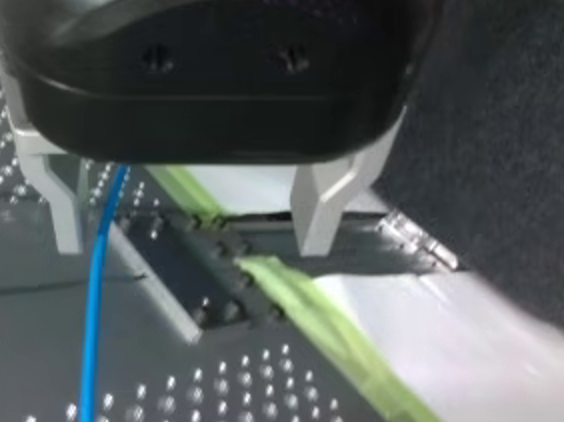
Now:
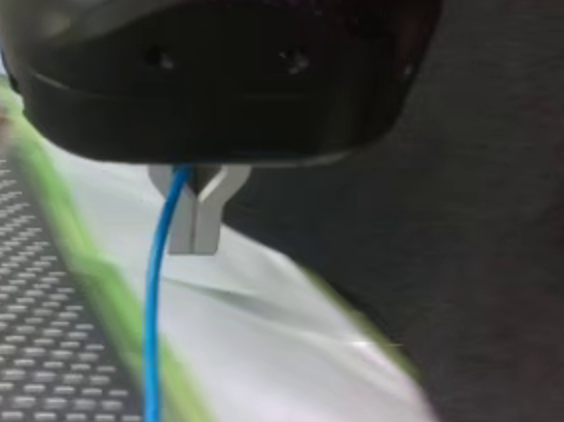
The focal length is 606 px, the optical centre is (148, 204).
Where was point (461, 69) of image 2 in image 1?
out of view
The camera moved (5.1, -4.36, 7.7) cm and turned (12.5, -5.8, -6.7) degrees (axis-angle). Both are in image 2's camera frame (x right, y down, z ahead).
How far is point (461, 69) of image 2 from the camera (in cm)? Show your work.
Match in image 1: out of view, so can't triangulate
Depth by eye ~ 60.8 cm
